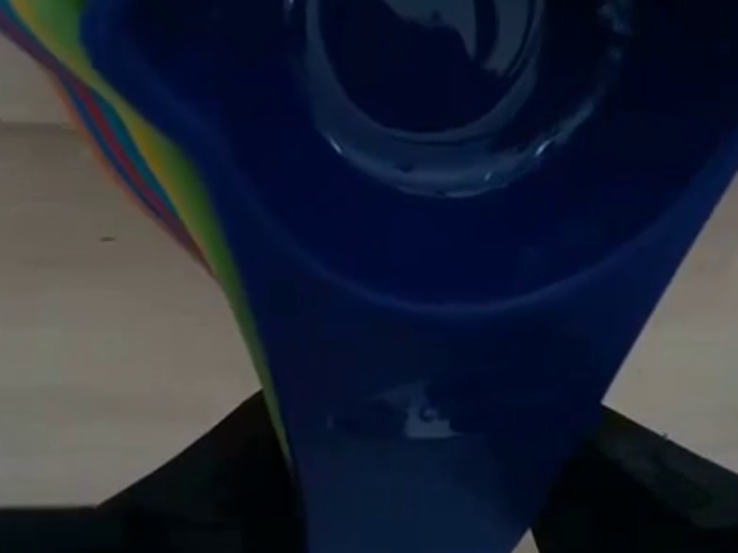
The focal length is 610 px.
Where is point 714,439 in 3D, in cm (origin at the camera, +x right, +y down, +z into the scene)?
(10.9, 5.1, 18.8)

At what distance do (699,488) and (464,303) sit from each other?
0.103 ft

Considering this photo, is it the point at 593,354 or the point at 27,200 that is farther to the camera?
the point at 27,200

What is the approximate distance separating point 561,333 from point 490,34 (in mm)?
58

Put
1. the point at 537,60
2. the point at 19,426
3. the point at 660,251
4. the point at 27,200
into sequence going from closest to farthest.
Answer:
1. the point at 660,251
2. the point at 537,60
3. the point at 27,200
4. the point at 19,426

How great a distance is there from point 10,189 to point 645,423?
0.579ft

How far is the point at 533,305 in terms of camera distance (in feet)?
0.214

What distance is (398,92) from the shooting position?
0.340ft

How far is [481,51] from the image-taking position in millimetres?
102

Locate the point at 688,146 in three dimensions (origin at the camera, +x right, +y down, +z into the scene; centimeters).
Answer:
(3.4, -1.4, 6.5)

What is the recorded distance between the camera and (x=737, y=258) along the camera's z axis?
0.509ft

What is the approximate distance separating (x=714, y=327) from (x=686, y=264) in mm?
25

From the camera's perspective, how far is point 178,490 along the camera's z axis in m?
0.061

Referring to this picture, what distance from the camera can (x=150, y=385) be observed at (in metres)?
0.148

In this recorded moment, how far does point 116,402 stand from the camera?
14.9cm

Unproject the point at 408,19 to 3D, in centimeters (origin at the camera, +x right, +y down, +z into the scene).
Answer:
(0.7, -4.3, 10.1)

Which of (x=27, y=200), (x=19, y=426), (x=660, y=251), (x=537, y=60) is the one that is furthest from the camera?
(x=19, y=426)

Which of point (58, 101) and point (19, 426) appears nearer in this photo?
point (58, 101)

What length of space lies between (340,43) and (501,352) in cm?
6.1

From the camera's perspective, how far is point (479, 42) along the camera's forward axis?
0.334 feet

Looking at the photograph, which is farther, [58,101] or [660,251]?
[58,101]

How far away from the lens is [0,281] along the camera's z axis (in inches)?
5.11
